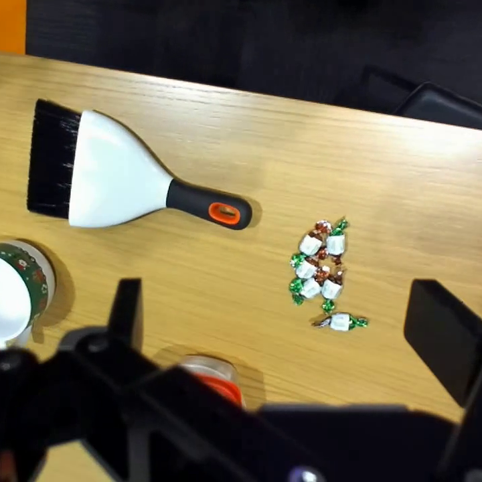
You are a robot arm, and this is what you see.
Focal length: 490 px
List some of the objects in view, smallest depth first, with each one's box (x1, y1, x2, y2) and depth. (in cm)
- wrapped candy: [326, 234, 345, 256], 56.1 cm
- wrapped candy: [299, 230, 323, 256], 56.7 cm
- wrapped candy: [321, 278, 342, 300], 57.8 cm
- wrapped candy: [295, 256, 319, 279], 58.0 cm
- wrapped candy: [299, 278, 321, 299], 58.5 cm
- wrapped candy: [313, 313, 368, 331], 58.6 cm
- black and white brush: [27, 99, 252, 230], 61.5 cm

